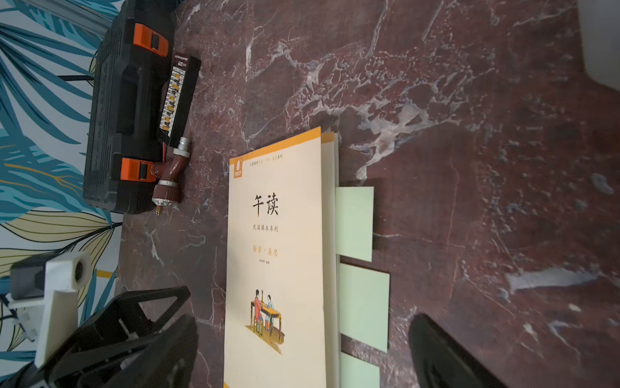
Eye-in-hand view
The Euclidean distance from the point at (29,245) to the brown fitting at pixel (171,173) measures 44.2cm.
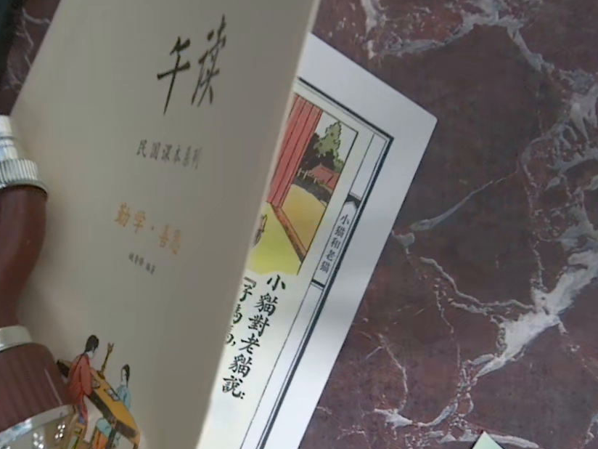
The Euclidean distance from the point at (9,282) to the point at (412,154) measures 18.0cm.
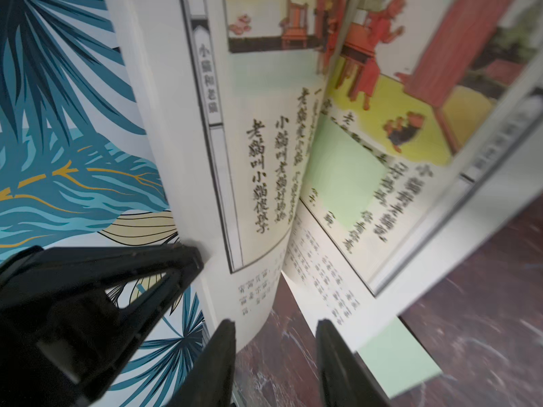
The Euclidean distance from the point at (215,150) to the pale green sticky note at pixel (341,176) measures 10.1cm.
